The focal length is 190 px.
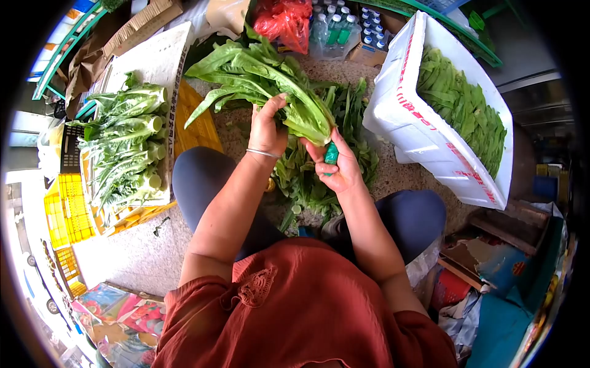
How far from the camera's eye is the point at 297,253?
0.295 meters

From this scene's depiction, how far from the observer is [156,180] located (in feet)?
1.057

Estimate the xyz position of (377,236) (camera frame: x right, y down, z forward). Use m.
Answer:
(0.149, 0.081, 0.319)

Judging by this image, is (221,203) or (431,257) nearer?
(221,203)

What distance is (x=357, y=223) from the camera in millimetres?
335

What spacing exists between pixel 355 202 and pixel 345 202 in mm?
22

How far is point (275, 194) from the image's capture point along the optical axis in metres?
0.719

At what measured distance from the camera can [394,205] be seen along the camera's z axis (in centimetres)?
38.4

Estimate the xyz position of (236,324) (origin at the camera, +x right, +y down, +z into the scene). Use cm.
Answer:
(-6.1, 13.6, 15.4)

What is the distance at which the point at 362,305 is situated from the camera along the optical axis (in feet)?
0.611

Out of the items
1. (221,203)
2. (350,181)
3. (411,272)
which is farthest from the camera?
(411,272)

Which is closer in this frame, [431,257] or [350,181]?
[350,181]

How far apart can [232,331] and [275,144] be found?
269 millimetres

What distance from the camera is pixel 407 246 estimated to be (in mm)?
324

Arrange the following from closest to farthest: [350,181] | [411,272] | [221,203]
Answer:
[221,203] < [350,181] < [411,272]

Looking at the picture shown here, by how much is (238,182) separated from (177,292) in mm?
189

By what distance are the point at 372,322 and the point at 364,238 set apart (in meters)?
0.178

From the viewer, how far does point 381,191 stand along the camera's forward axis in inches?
30.19

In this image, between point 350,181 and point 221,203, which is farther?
point 350,181

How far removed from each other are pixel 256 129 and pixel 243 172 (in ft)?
0.224

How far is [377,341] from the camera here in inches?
5.34

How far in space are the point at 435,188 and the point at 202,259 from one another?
102.6 centimetres

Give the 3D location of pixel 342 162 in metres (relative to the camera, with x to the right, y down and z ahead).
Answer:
(0.084, -0.055, 0.333)
